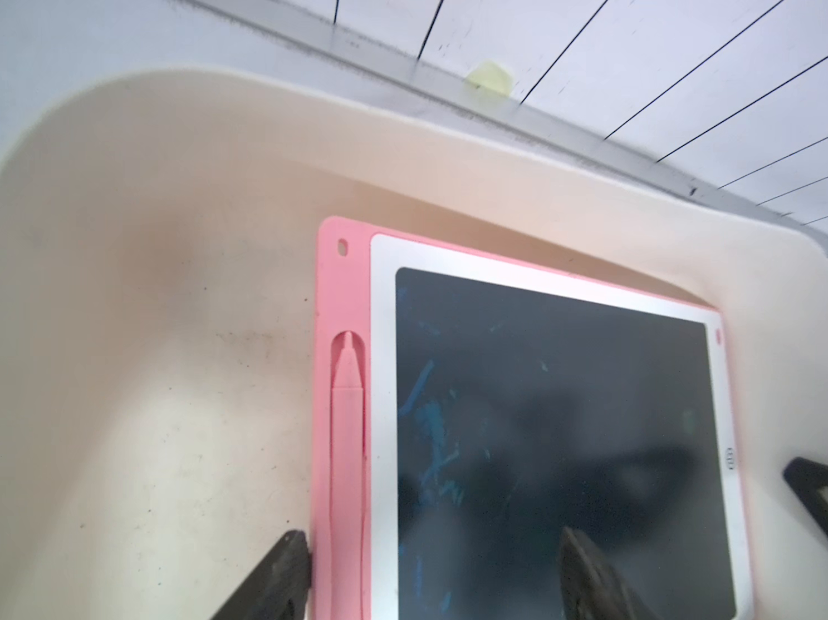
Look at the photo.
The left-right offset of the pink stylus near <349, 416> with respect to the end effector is 2 centimeters to the left.
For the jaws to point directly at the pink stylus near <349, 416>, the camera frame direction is up.
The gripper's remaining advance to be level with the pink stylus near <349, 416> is 2 centimeters.
